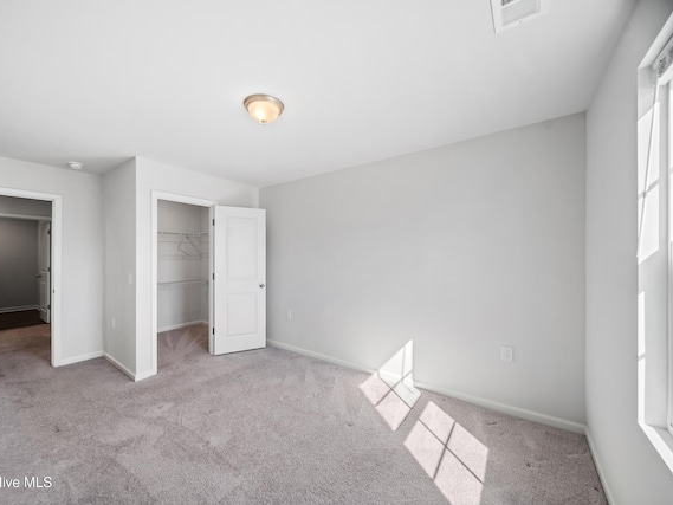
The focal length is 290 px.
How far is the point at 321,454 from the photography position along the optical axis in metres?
1.95

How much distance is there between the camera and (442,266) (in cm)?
282

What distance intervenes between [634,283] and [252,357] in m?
3.58

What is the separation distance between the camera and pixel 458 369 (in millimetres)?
2738

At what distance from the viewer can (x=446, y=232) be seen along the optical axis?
2.80 m

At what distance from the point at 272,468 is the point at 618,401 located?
193 cm

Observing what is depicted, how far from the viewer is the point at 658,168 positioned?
125 centimetres

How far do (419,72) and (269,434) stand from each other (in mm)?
2602

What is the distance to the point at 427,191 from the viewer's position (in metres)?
2.92

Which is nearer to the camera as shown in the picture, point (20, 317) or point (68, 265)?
point (68, 265)

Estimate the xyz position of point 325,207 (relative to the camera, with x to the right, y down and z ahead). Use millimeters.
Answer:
(-144, -564, 3697)

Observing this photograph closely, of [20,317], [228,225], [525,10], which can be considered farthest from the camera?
[20,317]

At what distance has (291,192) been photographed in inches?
160

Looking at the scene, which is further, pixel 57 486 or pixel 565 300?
pixel 565 300

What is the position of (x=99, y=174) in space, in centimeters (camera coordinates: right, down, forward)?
(-307, -101, 367)

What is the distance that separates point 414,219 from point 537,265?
1.09 m

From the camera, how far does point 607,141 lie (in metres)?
1.73

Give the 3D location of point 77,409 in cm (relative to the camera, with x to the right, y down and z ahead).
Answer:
(-219, 133, 239)

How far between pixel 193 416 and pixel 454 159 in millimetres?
3173

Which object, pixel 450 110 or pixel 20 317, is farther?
pixel 20 317

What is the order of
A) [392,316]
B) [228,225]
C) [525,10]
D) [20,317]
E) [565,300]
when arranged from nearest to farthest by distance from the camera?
[525,10], [565,300], [392,316], [228,225], [20,317]

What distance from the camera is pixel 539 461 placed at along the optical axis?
6.34 feet

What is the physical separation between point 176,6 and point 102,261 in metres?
3.63
